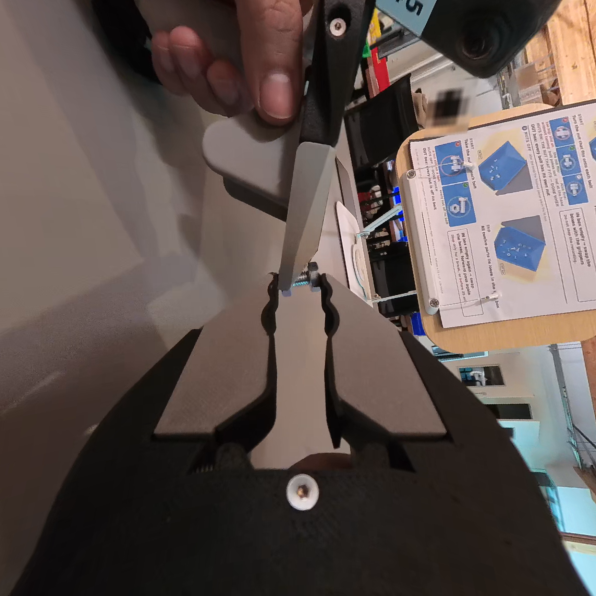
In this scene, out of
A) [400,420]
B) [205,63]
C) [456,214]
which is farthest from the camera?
[456,214]

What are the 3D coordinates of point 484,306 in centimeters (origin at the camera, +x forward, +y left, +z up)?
(38.7, -26.5, -1.2)

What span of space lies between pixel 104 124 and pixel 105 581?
16.5 centimetres

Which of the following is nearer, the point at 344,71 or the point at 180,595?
the point at 180,595

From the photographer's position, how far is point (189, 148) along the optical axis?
0.181 metres

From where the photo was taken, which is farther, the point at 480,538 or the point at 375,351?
the point at 375,351

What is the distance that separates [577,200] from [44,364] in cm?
57.0

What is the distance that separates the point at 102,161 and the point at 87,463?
5.03 inches

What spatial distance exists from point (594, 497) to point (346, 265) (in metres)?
7.254

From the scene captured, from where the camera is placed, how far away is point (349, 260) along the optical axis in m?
0.497

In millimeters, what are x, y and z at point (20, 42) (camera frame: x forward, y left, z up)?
(108, 105, 97)

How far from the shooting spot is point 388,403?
69 millimetres

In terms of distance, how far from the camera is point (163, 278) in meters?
0.145

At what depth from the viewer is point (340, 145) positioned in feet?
2.054

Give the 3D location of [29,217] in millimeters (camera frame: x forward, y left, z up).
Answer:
(100, 95, 29)

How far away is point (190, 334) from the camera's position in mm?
93

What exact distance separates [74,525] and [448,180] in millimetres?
495

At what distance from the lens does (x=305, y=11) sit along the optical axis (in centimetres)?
12.7

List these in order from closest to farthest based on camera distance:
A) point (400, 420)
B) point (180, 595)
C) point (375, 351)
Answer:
point (180, 595)
point (400, 420)
point (375, 351)

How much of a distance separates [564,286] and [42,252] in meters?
0.529

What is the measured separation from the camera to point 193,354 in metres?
0.085

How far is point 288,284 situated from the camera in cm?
13.6

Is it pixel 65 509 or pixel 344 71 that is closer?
pixel 65 509
